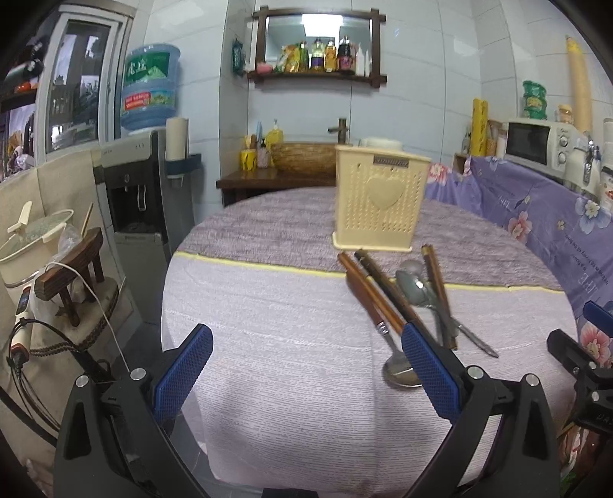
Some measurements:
viewer distance to the cream perforated utensil holder at pixel (x=379, y=200):
13 in
estimated 3D distance, the surface at (x=386, y=451) to the round table at pixel (x=287, y=344):
5 in
the wood-handled spoon at pixel (x=399, y=369)/the round table at pixel (x=287, y=344) closer to camera:
the wood-handled spoon
